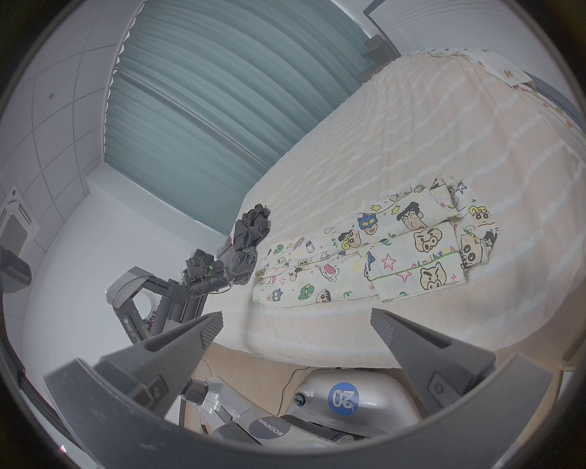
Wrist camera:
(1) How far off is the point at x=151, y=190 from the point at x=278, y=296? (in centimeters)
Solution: roughly 296.7 cm
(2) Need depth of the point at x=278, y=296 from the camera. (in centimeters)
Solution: Close to 44.0 cm.
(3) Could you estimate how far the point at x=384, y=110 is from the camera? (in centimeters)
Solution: Close to 45.7 cm.
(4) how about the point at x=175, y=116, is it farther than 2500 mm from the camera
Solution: no
